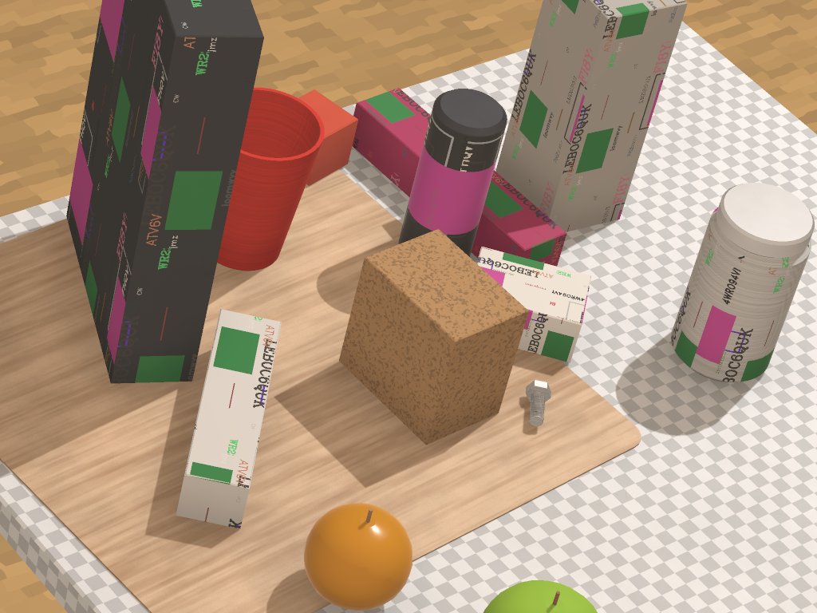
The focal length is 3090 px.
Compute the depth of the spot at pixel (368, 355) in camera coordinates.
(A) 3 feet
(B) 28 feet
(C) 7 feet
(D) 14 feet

(C) 7 feet

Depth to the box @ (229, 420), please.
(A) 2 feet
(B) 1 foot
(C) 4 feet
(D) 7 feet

(D) 7 feet

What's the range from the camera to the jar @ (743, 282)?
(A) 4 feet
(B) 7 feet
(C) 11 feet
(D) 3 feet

(B) 7 feet

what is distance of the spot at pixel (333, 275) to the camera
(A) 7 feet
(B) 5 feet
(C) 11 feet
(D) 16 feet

(A) 7 feet

